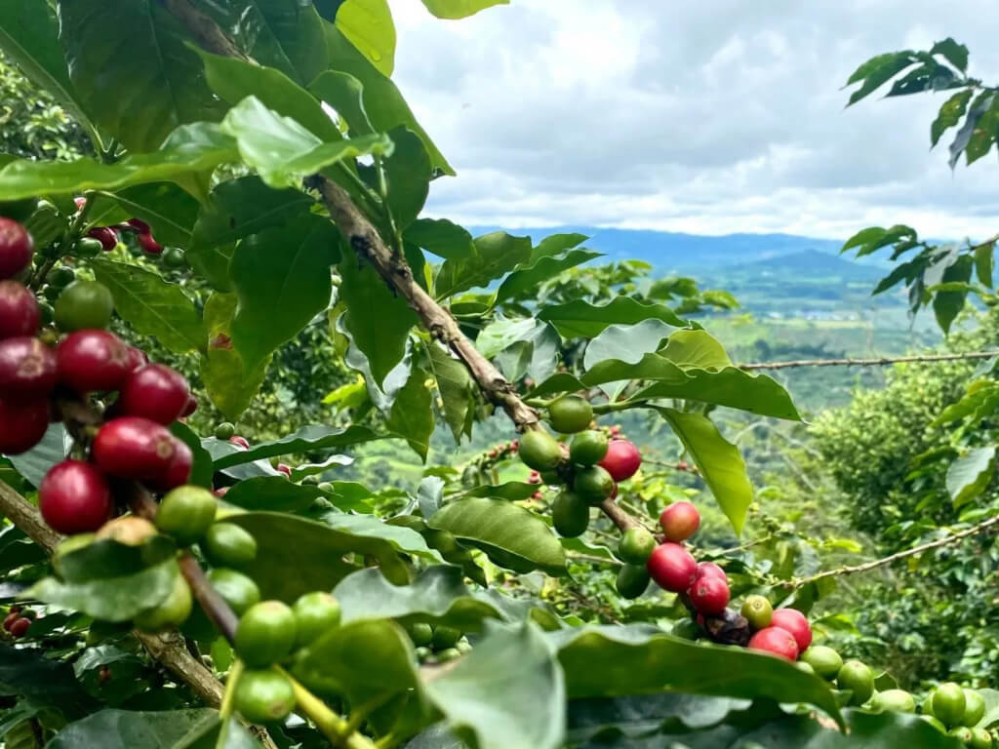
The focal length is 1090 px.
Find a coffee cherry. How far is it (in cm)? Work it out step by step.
Location: (134, 449)
Opposite edges: (94, 444), (176, 454)
Size in the image = √((176 − 94)² + (454 − 444)²) = 83 px
Real size ≈ 1.5 cm
Depth = focal length × real size / size in the image = 1090 × 1.5 / 83 = 19.7 cm
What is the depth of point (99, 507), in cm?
19.8
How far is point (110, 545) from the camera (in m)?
0.190
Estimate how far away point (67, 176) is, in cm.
21.2
